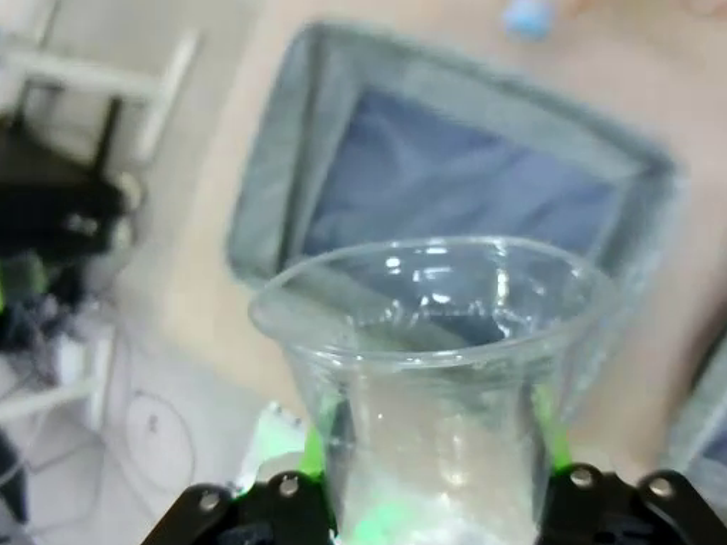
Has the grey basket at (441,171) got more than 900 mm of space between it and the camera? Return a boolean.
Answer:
False
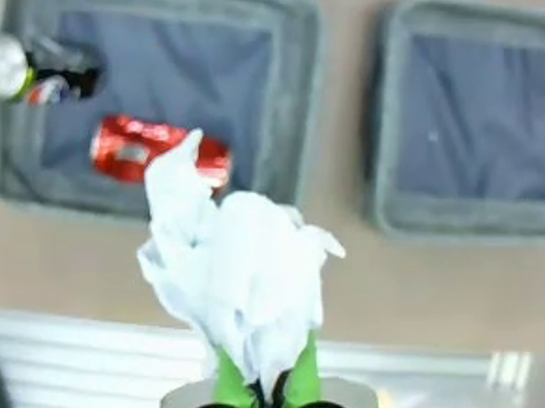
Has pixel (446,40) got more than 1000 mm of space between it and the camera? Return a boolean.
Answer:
False
